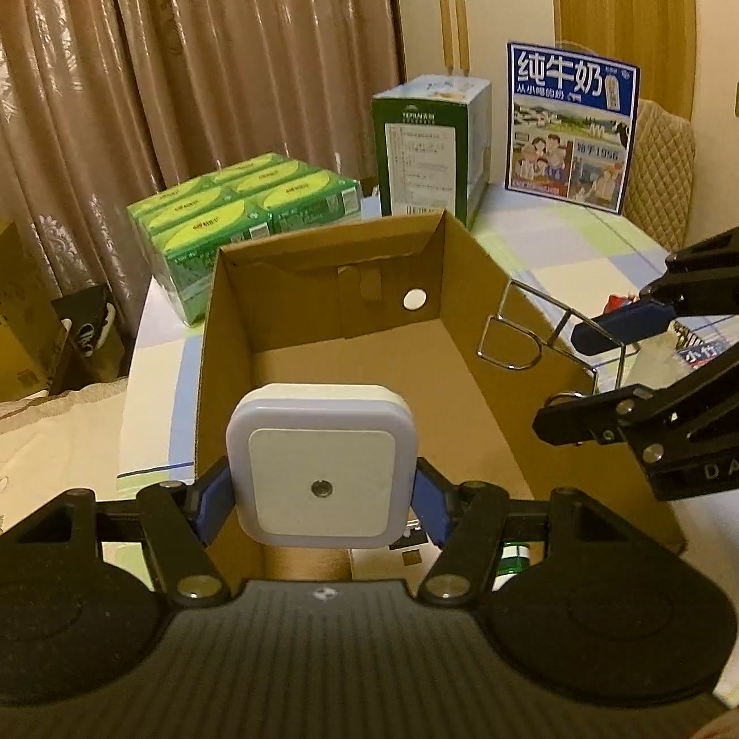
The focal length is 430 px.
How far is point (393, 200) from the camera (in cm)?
55.9
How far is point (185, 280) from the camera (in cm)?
44.5
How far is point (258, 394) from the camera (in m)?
0.132
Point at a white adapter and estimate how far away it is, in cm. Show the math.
Location: (324, 460)
Endpoints: (229, 464), (415, 467)
Size in pixels = √((415 - 229)² + (467 - 464)²) = 186 px
Physical size ≈ 6.0 cm
Distance from the camera = focal length × physical size / size in pixels = 430 × 6.0 / 186 = 13.9 cm
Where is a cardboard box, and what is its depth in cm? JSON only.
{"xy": [431, 124], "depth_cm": 45.4}
